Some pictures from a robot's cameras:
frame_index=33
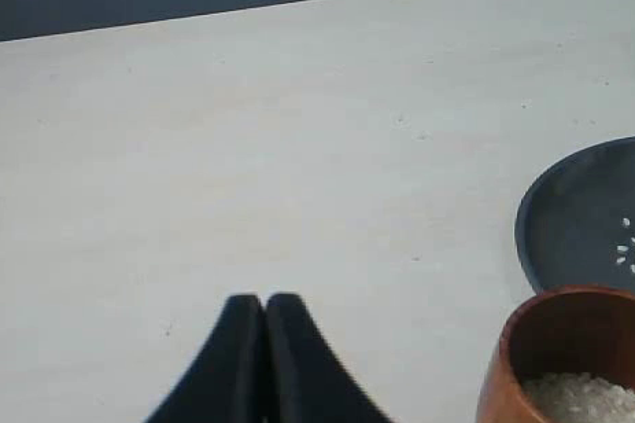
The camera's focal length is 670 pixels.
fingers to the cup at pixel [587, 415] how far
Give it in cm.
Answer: 18.1 centimeters
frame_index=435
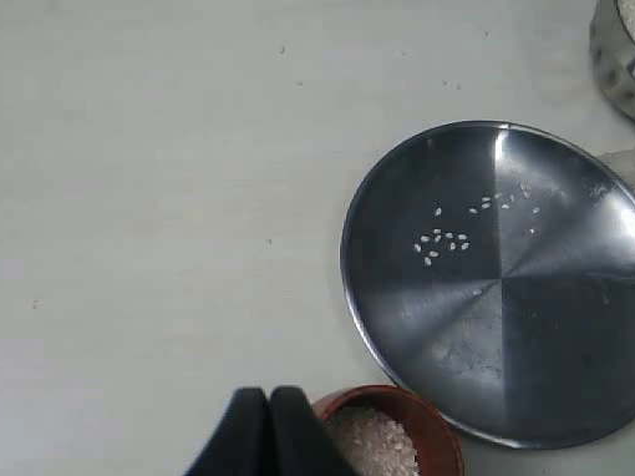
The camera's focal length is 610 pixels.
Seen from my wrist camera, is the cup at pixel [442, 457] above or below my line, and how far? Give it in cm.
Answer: 10.4 centimeters down
